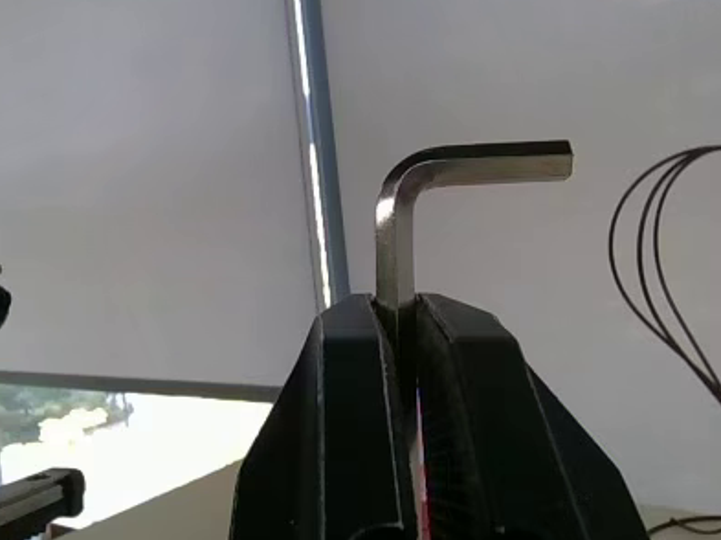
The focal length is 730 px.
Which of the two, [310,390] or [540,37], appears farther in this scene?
[540,37]

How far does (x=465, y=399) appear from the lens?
0.071 m

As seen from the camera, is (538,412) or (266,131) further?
(266,131)

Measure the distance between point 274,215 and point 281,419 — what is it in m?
0.789

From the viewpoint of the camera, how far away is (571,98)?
64.0cm

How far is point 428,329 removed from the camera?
88 mm

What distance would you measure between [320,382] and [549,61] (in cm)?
62.9

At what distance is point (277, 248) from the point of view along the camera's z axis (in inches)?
33.68

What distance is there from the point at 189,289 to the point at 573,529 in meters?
0.874

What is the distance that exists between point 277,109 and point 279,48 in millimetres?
68

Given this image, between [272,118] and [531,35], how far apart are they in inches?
12.25

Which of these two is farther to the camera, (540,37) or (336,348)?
(540,37)

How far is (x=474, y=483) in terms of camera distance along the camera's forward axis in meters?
0.065

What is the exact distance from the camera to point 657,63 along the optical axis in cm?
59.2

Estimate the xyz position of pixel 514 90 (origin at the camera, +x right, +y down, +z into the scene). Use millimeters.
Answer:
(138, -161, 673)

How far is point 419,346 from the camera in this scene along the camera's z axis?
90 millimetres

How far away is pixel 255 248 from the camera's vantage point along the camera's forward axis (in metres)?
0.866

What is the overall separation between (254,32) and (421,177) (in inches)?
31.12

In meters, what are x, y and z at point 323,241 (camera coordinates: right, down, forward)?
(-0.043, -0.032, 0.824)

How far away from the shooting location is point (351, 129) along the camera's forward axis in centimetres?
79.1

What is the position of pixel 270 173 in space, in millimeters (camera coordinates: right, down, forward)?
(-106, -113, 846)
